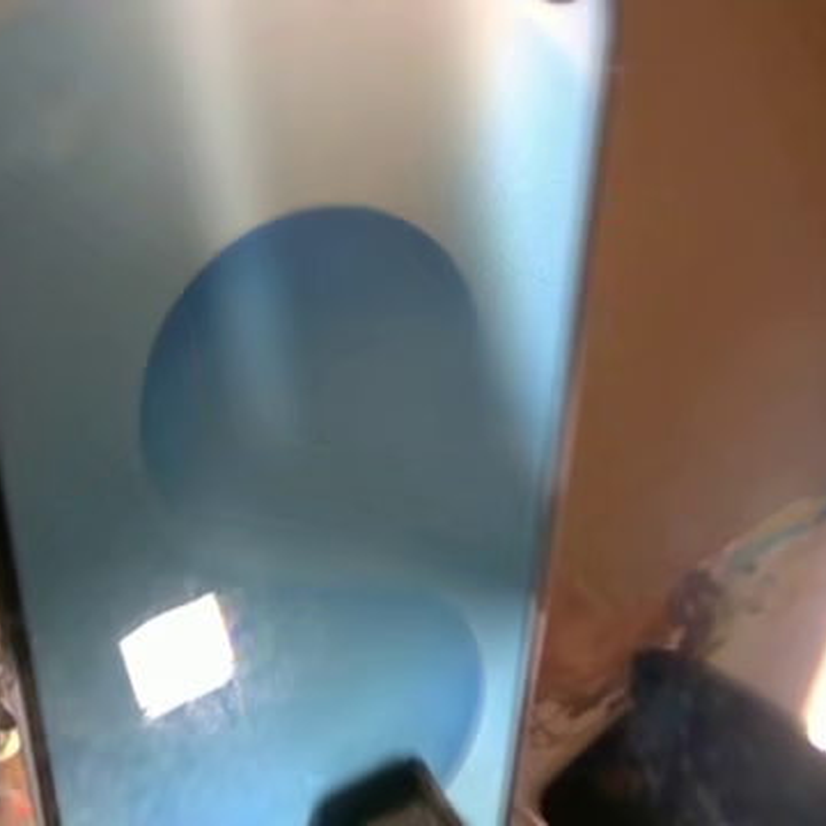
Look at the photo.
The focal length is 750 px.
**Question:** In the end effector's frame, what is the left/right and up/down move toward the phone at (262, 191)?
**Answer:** left: 0.6 centimetres, then up: 5.9 centimetres

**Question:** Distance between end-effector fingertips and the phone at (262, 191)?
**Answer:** 6.0 centimetres

